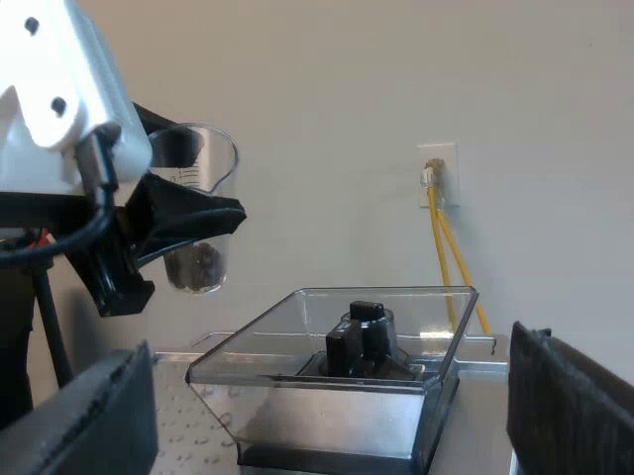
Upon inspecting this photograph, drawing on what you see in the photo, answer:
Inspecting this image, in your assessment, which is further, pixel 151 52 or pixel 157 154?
pixel 151 52

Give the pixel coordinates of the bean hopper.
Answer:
(267, 346)

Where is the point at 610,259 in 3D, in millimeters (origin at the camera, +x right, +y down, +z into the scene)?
(495, 20, 1061)

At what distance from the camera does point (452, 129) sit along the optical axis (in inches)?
43.49

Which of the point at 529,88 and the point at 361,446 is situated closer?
the point at 361,446

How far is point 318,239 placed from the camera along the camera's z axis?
1.244 m

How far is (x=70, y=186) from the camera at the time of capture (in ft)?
0.918

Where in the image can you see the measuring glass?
(203, 163)

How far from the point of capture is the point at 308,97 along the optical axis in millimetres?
1171

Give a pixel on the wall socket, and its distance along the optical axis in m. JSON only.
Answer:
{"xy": [437, 168], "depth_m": 1.120}

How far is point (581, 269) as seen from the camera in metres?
1.080

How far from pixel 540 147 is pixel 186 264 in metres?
0.867

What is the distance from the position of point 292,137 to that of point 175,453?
0.910 meters

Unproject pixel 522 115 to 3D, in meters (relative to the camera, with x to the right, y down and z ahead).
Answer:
(0.344, -0.233, 1.067)

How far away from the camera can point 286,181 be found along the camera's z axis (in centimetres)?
123.7

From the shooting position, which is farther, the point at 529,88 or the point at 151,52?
the point at 151,52

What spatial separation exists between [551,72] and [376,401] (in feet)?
2.981

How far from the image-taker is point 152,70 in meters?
1.277

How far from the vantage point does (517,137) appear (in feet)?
3.533

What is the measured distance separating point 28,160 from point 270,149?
0.979m
